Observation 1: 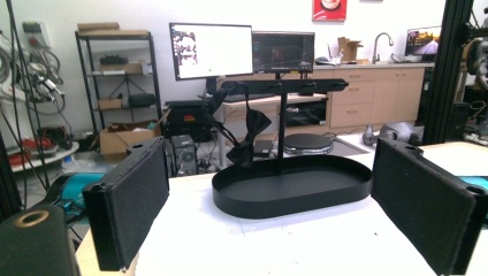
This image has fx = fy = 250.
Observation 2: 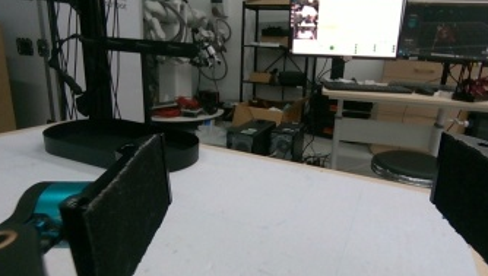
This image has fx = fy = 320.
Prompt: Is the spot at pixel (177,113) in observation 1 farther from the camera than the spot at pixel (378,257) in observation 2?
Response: yes

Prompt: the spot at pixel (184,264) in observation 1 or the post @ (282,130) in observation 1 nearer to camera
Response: spot at pixel (184,264) in observation 1

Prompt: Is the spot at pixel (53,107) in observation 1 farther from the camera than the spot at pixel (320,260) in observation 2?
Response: yes

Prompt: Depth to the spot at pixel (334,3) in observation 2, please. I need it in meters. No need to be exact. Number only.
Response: 1.7

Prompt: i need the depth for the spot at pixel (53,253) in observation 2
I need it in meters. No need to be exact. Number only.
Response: 0.3

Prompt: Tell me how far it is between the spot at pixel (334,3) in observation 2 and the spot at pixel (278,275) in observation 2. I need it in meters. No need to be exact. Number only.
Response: 1.7

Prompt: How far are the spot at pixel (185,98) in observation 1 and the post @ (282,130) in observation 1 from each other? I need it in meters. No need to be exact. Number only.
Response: 2.8

